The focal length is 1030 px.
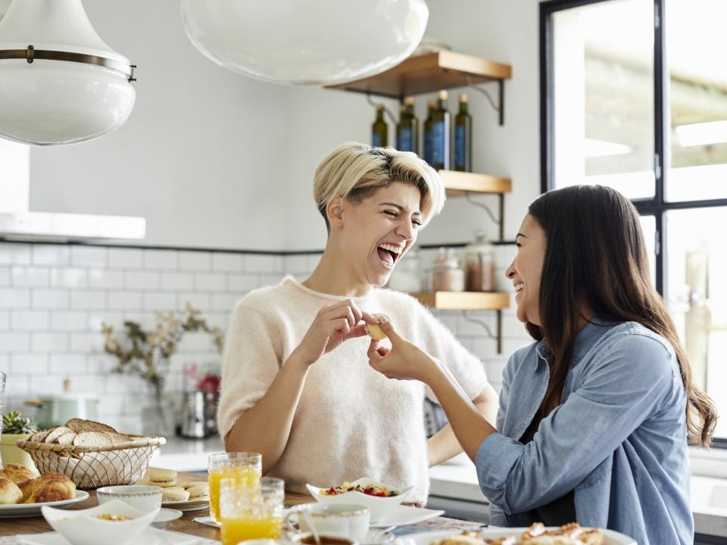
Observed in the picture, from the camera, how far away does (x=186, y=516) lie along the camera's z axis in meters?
1.99

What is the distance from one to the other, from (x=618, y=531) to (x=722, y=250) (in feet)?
7.34

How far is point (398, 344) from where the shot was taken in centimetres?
210

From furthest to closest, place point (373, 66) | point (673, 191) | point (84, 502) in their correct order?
1. point (673, 191)
2. point (84, 502)
3. point (373, 66)

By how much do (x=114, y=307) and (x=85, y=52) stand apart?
2.91 metres

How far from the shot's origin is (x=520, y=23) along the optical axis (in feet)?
14.3

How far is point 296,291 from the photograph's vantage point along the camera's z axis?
2.46 meters

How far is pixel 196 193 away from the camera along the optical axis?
16.6 feet

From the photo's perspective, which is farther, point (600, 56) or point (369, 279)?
point (600, 56)

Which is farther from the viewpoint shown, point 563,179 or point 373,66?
point 563,179

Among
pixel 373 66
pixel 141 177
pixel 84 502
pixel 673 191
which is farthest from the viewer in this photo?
pixel 141 177

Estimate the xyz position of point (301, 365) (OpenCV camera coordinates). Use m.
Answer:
(-0.13, 0.20, 2.19)

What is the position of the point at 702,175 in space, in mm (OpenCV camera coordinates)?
(1286, -366, 3894)

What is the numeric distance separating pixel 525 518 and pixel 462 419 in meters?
0.23

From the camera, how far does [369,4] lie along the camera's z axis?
1.66 meters

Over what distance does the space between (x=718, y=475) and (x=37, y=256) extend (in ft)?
9.71

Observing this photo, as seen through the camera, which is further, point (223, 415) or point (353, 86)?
point (353, 86)

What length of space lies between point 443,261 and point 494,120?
26.4 inches

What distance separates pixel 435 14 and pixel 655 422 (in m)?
3.17

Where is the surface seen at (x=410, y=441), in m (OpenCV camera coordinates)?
(0.11, 0.40, 2.44)

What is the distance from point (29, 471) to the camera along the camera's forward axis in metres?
2.15

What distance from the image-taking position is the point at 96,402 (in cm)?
453

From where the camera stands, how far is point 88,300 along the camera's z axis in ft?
15.3
